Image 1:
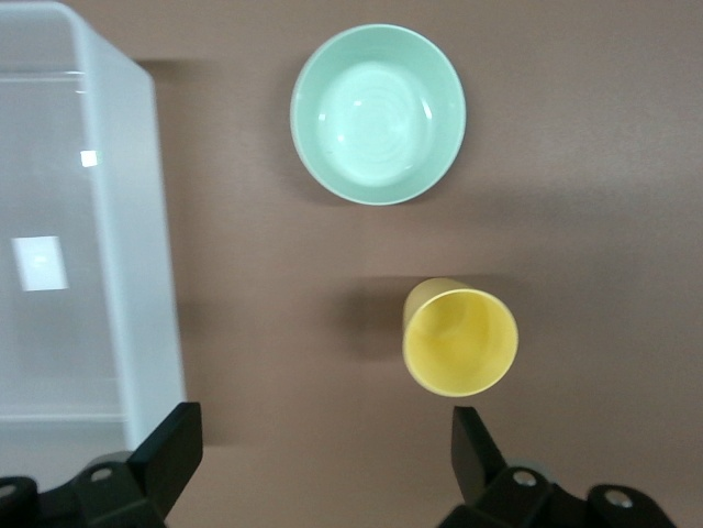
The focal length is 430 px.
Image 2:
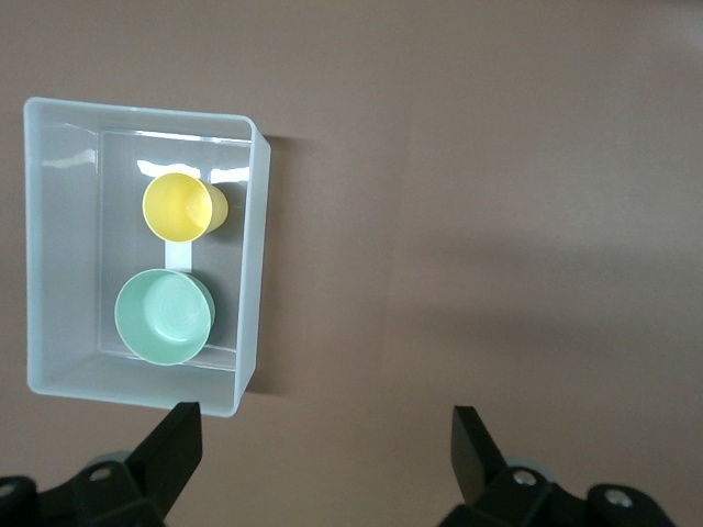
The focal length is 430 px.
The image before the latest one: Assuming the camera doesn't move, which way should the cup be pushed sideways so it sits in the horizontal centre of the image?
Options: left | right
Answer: left
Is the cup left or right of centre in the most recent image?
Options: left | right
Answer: left
